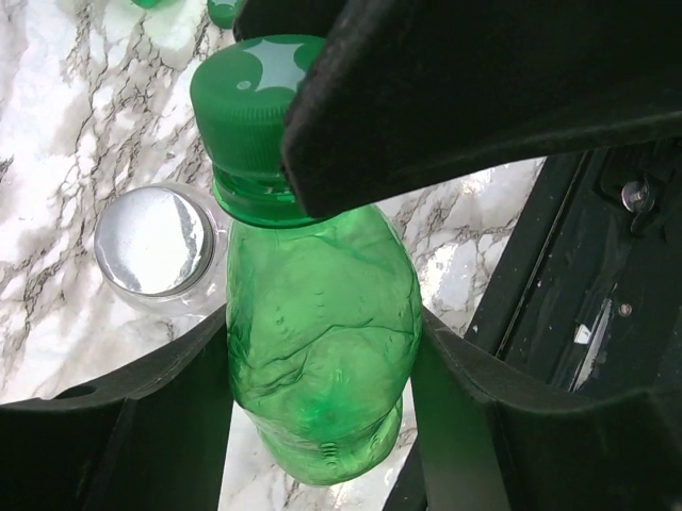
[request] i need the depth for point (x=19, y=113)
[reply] approximately 0.321 meters
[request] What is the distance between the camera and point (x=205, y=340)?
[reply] approximately 0.108 meters
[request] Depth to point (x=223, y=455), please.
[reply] approximately 0.121 meters
